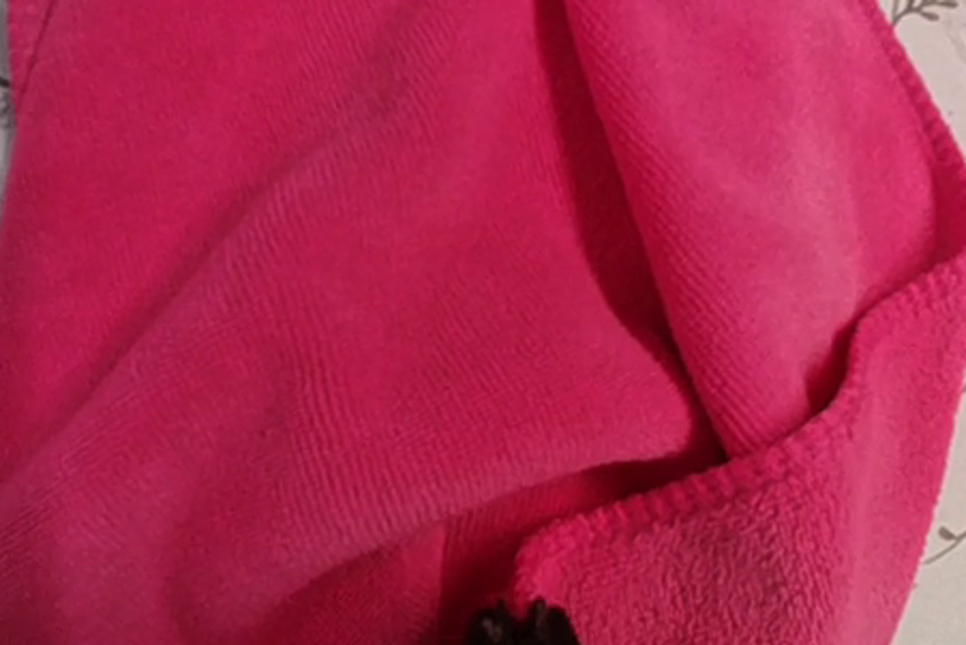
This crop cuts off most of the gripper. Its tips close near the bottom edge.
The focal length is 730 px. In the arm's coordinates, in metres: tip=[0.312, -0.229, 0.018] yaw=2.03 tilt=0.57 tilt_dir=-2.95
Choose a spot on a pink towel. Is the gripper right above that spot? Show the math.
Pink towel: pixel (493, 219)
Spot straight below the gripper: (502, 592)
Offset right in the picture ≈ -0.002 m
Offset up in the picture ≈ 0.059 m
Picture right, in the arm's axes = (cos(yaw), sin(yaw)) = (cos(2.03), sin(2.03)) = (-0.443, 0.896)
Picture up, in the arm's axes = (-sin(yaw), cos(yaw)) = (-0.896, -0.443)
Move = offset right · picture right + offset up · picture up = -0.002 · (-0.443, 0.896) + 0.059 · (-0.896, -0.443) = (-0.052, -0.028) m
Goal = tip + move = (0.312, -0.229) + (-0.052, -0.028) = (0.260, -0.257) m
Distance to move = √((-0.052)² + (-0.028)²) = 0.059 m
Lined up (within 0.02 m)? 0.059 ≥ 0.02, so no
